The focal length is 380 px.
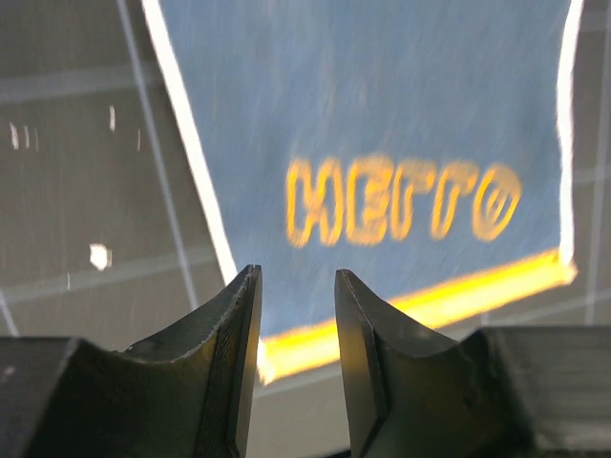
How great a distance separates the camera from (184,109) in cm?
21.2

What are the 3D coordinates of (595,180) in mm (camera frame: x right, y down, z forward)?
(225, -39, 289)

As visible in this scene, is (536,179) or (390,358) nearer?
(390,358)

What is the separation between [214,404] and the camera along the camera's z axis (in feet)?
0.224

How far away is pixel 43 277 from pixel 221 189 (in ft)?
0.378

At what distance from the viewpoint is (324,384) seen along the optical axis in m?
0.277

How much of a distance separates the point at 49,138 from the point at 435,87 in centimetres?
23.1

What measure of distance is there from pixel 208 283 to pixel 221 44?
0.142 m

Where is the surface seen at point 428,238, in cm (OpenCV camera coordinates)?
(8.7, 0.5, 26.7)

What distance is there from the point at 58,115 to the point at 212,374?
197 millimetres

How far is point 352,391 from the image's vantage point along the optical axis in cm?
9.8

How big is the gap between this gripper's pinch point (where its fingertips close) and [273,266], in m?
0.099

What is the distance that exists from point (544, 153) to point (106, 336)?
0.327 m

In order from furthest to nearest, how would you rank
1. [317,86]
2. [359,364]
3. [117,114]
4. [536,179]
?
[536,179] → [317,86] → [117,114] → [359,364]

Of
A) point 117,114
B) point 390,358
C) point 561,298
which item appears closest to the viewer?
point 390,358

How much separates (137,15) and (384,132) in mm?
155

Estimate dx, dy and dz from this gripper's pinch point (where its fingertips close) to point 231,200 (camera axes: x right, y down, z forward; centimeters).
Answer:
(-4.3, -3.7, 8.1)

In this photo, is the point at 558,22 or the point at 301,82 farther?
the point at 558,22

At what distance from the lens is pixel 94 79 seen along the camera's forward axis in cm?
19.9

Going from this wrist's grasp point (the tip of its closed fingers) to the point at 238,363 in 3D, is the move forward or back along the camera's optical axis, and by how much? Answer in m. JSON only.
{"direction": "back", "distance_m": 0.057}

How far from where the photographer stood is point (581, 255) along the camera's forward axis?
0.303 meters

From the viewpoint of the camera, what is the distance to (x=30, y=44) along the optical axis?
0.189 m

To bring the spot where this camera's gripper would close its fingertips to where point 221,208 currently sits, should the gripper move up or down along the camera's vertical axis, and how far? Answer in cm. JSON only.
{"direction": "up", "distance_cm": 3.2}

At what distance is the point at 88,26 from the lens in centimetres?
19.3

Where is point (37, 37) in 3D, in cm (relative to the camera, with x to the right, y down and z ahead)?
(-13.7, -9.9, 18.9)

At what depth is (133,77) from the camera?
203mm

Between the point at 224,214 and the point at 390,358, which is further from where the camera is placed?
the point at 224,214
